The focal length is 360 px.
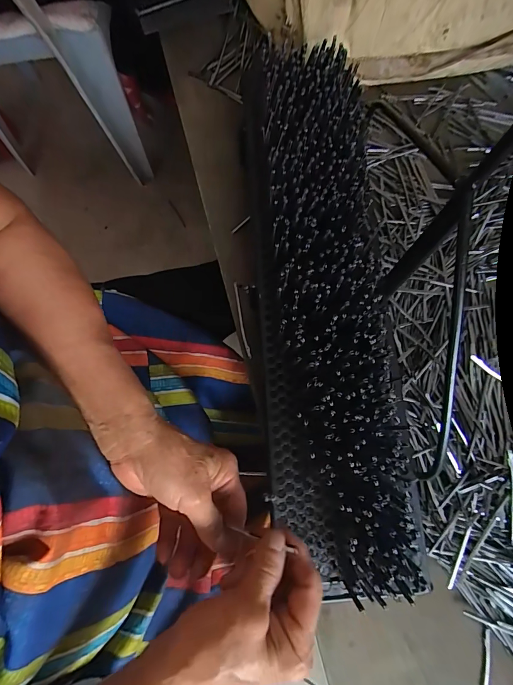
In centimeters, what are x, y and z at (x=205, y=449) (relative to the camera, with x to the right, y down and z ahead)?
(-4.2, 8.7, 29.1)

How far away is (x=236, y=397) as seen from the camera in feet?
1.907

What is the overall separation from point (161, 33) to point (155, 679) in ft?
2.504

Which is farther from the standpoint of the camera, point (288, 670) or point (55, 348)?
point (55, 348)

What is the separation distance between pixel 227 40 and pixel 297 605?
2.456 feet

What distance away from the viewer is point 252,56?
588 mm

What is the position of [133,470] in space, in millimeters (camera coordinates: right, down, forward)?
(-92, 96, 269)

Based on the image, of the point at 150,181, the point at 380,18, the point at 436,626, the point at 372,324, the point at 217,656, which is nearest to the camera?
the point at 217,656

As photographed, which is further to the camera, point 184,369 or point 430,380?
point 184,369

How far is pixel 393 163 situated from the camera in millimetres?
532

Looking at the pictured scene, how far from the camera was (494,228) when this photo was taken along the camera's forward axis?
494mm

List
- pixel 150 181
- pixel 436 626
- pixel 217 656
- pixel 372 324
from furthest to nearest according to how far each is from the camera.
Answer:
pixel 150 181, pixel 436 626, pixel 372 324, pixel 217 656

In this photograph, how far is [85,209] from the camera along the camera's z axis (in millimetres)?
1069

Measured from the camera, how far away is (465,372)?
1.411 feet

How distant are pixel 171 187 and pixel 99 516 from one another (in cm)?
95.4

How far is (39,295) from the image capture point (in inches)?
10.83

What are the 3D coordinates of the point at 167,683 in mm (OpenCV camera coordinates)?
(-55, 211, 221)

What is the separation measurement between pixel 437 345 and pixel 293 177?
0.267 meters

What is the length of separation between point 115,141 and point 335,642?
1.093m

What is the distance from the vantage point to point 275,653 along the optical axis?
228 millimetres

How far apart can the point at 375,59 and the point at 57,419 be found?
641 millimetres

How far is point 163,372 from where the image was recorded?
17.44 inches

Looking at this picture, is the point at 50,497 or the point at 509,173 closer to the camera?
the point at 50,497
